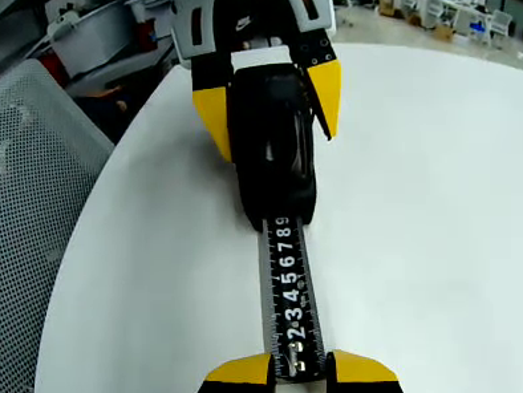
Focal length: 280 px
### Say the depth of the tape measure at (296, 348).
12cm

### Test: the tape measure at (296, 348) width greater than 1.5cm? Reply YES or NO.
YES

